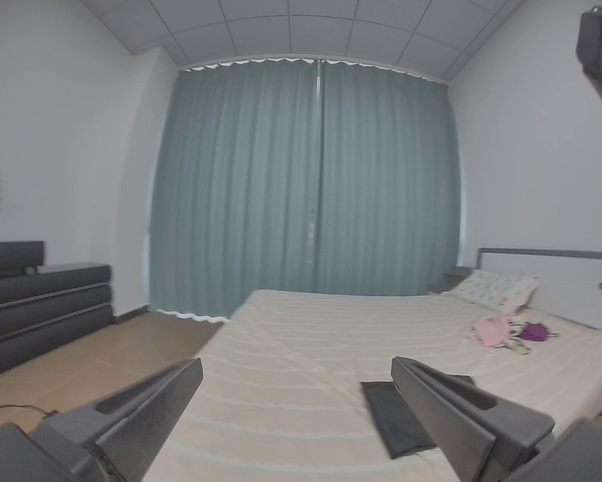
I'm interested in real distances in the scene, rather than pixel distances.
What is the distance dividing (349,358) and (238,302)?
60.18 inches

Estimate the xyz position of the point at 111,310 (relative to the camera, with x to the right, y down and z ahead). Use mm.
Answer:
(-1660, 567, 1334)

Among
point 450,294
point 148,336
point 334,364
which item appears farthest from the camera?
point 450,294

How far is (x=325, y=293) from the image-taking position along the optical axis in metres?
1.894

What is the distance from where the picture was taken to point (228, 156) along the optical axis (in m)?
1.923

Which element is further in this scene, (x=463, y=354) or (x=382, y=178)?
(x=382, y=178)

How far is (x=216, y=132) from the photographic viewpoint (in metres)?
1.925

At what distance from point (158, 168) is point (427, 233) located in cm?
288.8

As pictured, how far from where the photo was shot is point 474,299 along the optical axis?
1269mm

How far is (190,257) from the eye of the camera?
1.893 meters

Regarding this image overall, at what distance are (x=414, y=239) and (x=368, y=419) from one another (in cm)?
192.8

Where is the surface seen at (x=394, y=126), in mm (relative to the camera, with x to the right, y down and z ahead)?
(988, -1229, 1966)

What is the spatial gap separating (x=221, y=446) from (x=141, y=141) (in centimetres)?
239.3

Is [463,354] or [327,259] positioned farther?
[327,259]

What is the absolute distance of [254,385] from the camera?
0.433 m

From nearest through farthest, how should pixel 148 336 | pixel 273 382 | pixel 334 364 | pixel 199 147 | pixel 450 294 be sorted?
pixel 273 382 < pixel 334 364 < pixel 148 336 < pixel 450 294 < pixel 199 147

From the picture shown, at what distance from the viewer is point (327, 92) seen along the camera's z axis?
1.964 m

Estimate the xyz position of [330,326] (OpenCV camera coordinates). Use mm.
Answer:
(135, 383, 876)

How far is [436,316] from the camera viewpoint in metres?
1.029

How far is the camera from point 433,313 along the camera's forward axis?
1109mm

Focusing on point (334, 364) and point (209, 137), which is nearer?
point (334, 364)

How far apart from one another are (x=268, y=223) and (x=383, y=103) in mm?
1800

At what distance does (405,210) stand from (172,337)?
7.876 ft
